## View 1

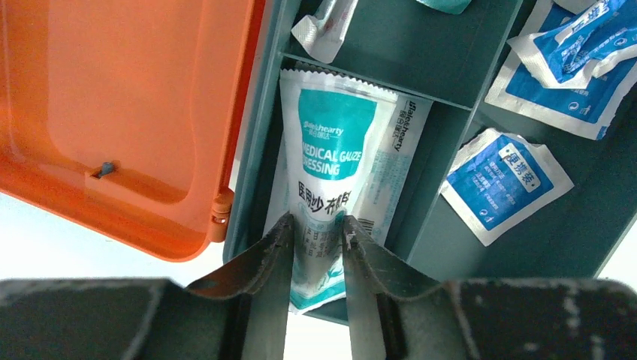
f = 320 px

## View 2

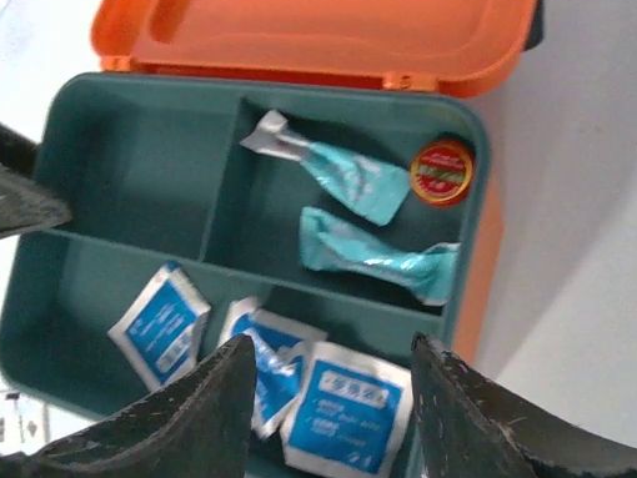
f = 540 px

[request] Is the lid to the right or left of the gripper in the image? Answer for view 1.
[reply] left
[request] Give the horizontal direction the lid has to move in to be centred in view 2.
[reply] left
